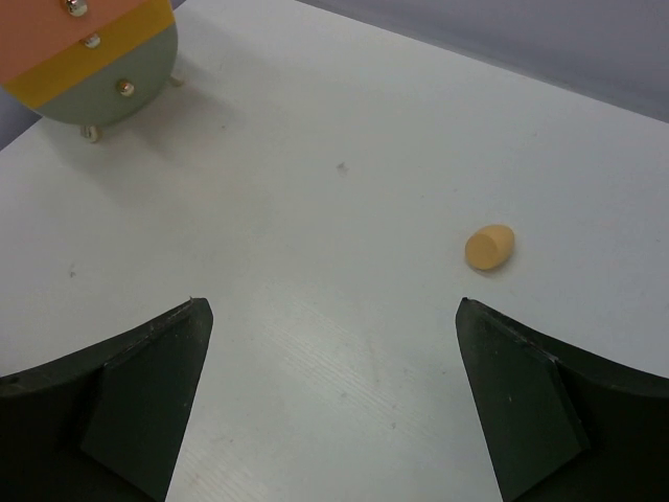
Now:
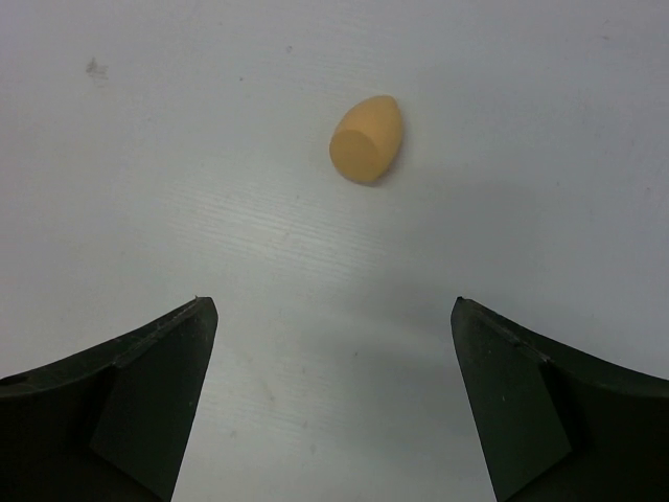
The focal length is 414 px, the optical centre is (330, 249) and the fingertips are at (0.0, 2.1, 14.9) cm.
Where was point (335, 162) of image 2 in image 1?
[466, 254]
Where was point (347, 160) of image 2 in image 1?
[475, 253]
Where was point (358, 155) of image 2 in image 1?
[483, 251]
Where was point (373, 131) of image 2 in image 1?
[497, 238]
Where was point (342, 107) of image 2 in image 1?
[478, 226]
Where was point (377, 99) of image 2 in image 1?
[502, 226]
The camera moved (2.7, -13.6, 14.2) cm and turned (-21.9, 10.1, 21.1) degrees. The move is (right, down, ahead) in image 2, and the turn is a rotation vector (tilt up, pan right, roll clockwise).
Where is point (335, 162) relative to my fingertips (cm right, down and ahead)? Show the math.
Match in image 1: (466, 254)
Lens distortion: small
Without the rotation = (466, 254) rotated by (21.9, -10.1, -21.1) degrees = (360, 55)
Parallax in y = 55 - 162 = -107 px
Pixels from centre = 55 - 249 = -194 px
Depth = (focal length * move down - pixels from centre * move ahead) / parallax = (414 * (-13.6) - (-194) * 14.2) / (-107) = (-5630.4 - (-2754.8)) / (-107) = -2875.6 / (-107) = 26.9 cm
Right of the camera = (x - centre x) * depth / focal length = (335 - 330) * 26.9 / 414 = 0.3 cm
Down from the camera = (y - centre y) * depth / focal length = (162 - 249) * 26.9 / 414 = -5.7 cm
Offset = (right, down, depth) - fingertips = (0.3, -5.7, 26.9) - (0.0, 2.1, 14.9) = (0.3, -7.8, 12.0) cm
Between the fingers? no
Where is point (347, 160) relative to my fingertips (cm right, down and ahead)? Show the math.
Match in image 1: (475, 253)
Lens distortion: small
Without the rotation = (475, 253) rotated by (21.9, -10.1, -21.1) degrees = (369, 50)
Parallax in y = 50 - 160 = -110 px
Pixels from centre = 50 - 249 = -199 px
Depth = (focal length * move down - pixels from centre * move ahead) / parallax = (414 * (-13.6) - (-199) * 14.2) / (-110) = (-5630.4 - (-2825.8)) / (-110) = -2804.6 / (-110) = 25.5 cm
Right of the camera = (x - centre x) * depth / focal length = (347 - 330) * 25.5 / 414 = 1.0 cm
Down from the camera = (y - centre y) * depth / focal length = (160 - 249) * 25.5 / 414 = -5.5 cm
Offset = (right, down, depth) - fingertips = (1.0, -5.5, 25.5) - (0.0, 2.1, 14.9) = (1.0, -7.6, 10.6) cm
Between the fingers? no
